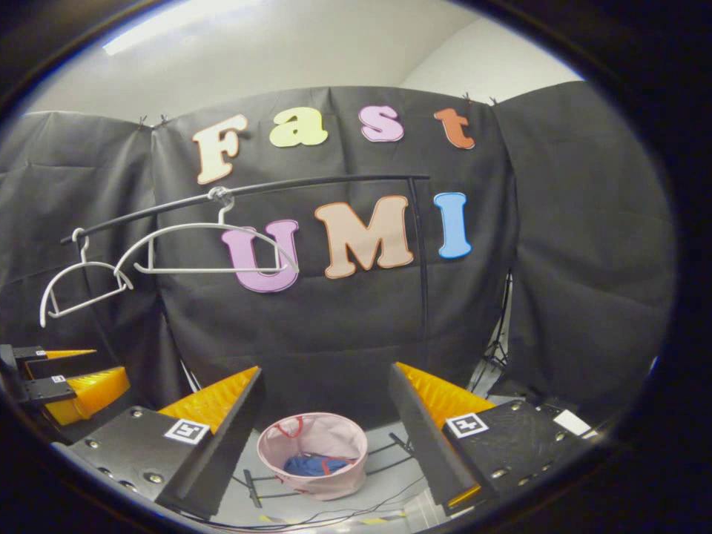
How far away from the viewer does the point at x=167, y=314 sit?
76.5 cm
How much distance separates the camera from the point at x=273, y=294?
85.5 cm
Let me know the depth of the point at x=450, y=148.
87.6 cm
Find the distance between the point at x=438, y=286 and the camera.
94.6 cm
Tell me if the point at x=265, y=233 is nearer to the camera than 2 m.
Yes
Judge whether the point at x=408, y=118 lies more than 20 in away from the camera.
Yes
